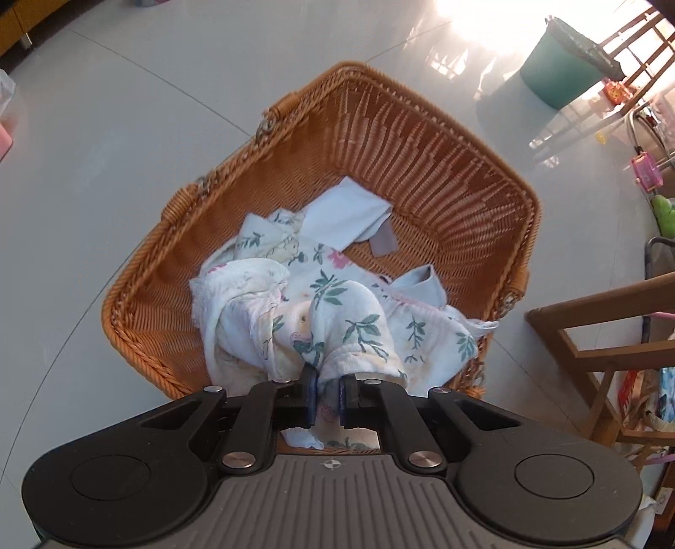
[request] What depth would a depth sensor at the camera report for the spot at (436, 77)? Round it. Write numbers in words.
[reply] fifty-five centimetres
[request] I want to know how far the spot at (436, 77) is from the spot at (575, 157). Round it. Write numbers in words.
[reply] forty-four centimetres
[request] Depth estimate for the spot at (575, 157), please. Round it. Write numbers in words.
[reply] sixty centimetres
